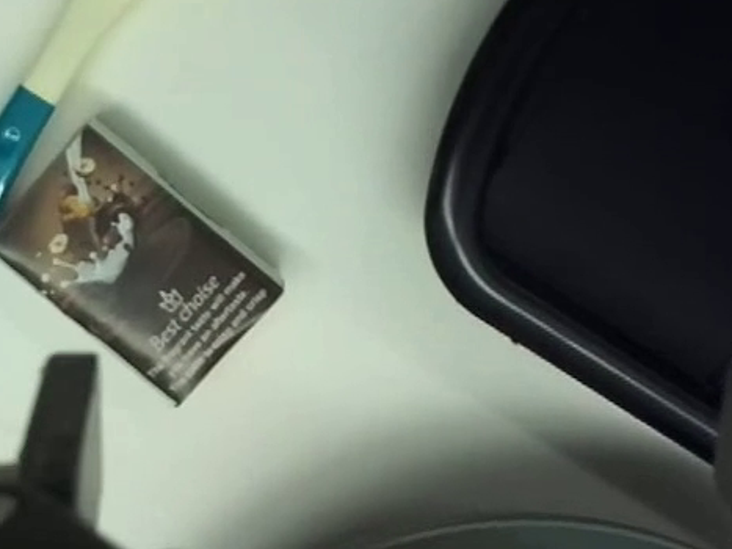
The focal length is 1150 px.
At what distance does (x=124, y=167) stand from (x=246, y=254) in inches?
1.68

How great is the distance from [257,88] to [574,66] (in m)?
0.089

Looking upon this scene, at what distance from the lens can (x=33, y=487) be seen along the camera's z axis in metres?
0.118

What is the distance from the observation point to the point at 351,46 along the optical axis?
331 mm

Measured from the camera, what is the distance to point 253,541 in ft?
1.223

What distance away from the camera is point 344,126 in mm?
338

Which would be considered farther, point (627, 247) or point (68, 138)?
point (627, 247)

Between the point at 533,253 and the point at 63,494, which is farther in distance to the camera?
the point at 533,253

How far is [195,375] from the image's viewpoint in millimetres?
333

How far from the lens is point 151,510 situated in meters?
0.366

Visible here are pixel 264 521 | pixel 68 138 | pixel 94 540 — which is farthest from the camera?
pixel 264 521

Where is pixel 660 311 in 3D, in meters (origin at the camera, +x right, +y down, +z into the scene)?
(0.086, 0.011, 0.359)

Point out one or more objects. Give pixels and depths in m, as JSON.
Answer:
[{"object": "black ribbed tray", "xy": [679, 116], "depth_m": 0.342}, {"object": "small brown carton", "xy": [138, 265], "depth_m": 0.322}]

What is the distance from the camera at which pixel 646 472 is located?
0.381 metres

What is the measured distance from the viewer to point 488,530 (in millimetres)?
359

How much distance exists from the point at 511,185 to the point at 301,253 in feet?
0.209

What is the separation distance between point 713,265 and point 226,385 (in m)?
0.148

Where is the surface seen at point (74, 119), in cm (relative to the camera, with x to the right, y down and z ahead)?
(-8.5, -4.5, 32.6)
